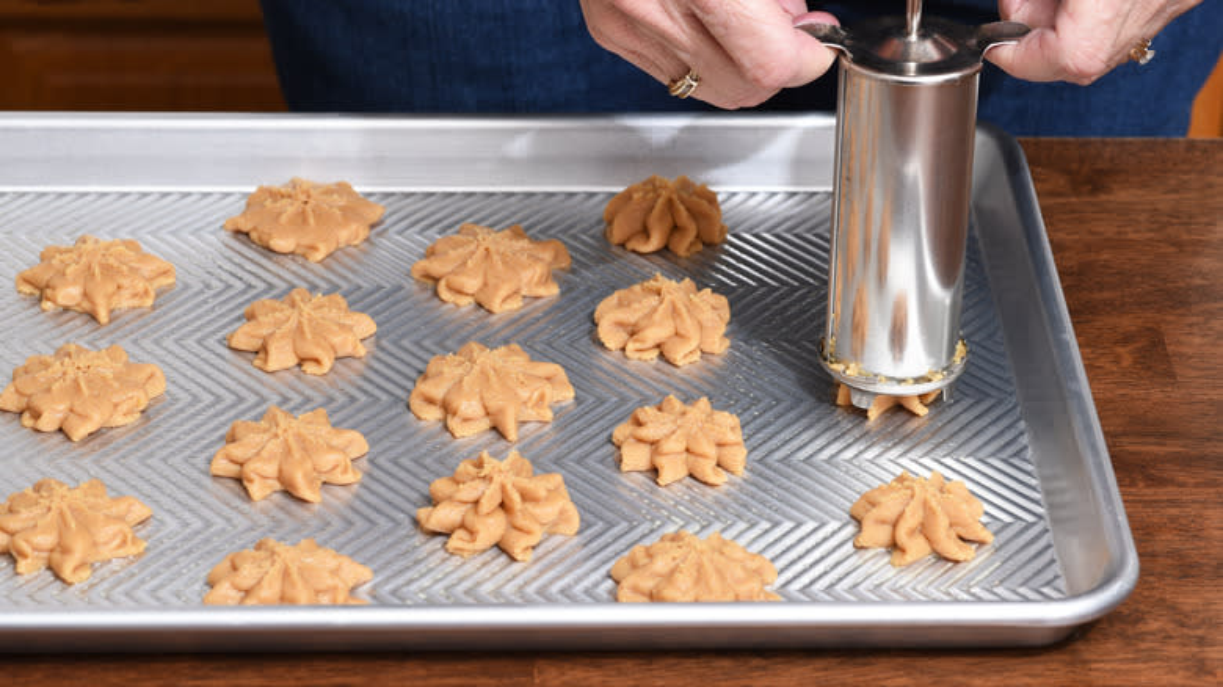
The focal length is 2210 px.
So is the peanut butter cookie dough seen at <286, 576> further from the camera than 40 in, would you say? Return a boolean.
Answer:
False
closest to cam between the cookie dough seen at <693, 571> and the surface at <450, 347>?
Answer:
Comparing the cookie dough seen at <693, 571> and the surface at <450, 347>, the smaller distance from the camera belongs to the cookie dough seen at <693, 571>.
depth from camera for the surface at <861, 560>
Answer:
The estimated depth of the surface at <861, 560> from the camera is 28.1 in.
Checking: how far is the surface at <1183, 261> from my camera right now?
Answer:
Seen from the camera, the surface at <1183, 261> lies at a depth of 33.0 in.
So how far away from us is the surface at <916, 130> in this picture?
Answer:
From the viewpoint of this photo, the surface at <916, 130> is 27.6 in away.
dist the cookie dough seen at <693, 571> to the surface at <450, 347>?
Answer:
In the real scene, the cookie dough seen at <693, 571> and the surface at <450, 347> are separated by 6.5 in, point to point.
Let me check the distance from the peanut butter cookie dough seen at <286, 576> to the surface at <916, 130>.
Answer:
The peanut butter cookie dough seen at <286, 576> and the surface at <916, 130> sit about 9.6 in from each other.
